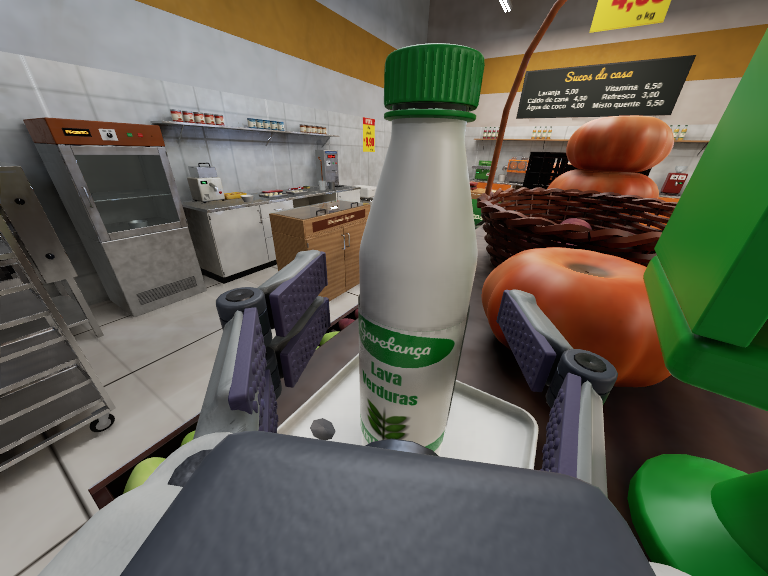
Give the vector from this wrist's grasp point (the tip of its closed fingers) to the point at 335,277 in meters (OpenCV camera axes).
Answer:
(-0.517, -0.119, 2.717)

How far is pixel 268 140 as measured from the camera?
3.72 meters

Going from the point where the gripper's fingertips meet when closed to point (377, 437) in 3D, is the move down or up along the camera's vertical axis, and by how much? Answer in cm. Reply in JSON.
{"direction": "down", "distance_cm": 7.0}

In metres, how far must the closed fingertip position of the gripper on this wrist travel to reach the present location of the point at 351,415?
0.13

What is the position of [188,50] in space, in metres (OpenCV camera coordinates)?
(-2.021, -2.455, 2.831)

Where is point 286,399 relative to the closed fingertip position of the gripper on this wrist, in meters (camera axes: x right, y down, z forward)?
(-0.095, 0.084, 0.100)

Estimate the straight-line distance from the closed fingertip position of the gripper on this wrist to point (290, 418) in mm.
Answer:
139

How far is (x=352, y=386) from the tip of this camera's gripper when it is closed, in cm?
14.1

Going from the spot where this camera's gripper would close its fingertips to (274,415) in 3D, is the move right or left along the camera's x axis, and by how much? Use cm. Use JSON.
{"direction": "left", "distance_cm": 4.9}

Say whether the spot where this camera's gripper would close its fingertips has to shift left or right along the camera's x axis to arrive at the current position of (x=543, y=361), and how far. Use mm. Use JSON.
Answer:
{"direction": "right", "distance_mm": 41}

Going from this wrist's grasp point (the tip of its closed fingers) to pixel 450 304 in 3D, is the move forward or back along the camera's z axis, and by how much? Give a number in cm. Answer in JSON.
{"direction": "back", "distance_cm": 2.3}

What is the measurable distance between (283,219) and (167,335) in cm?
138.2

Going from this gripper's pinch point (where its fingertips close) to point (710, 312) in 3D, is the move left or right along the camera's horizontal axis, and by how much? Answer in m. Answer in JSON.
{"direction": "right", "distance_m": 0.086}

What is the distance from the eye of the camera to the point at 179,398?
174.6 centimetres

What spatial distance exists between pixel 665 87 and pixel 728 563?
766.6 cm

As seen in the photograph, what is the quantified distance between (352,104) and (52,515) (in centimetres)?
582.4

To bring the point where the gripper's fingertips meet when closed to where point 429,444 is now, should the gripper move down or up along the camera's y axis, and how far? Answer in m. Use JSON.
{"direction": "down", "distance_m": 0.074}

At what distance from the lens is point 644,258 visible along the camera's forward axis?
328 millimetres

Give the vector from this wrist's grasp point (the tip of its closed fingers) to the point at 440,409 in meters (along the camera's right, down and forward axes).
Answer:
(0.016, 0.051, 0.006)

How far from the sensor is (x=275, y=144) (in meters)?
3.91
